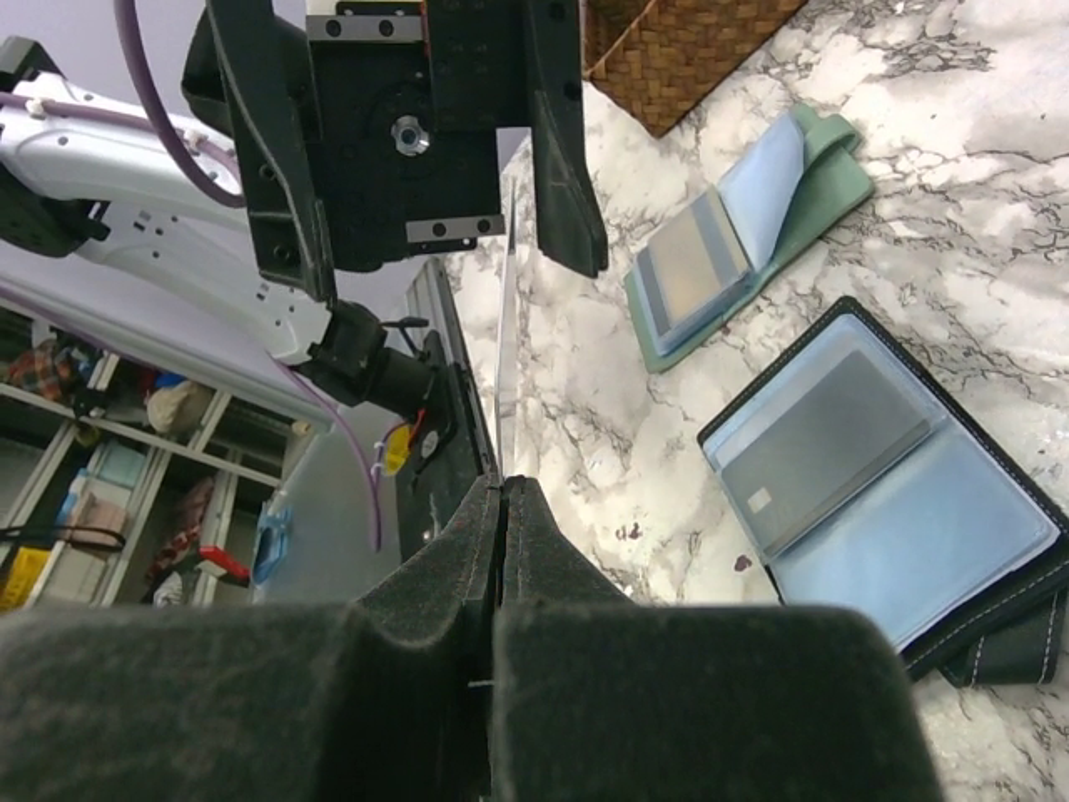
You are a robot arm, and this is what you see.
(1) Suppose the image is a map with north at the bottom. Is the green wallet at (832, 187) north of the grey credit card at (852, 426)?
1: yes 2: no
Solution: 2
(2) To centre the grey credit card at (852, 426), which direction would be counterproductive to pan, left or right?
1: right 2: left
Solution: 2
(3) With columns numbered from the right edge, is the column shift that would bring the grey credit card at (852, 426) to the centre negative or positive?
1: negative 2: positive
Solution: 2
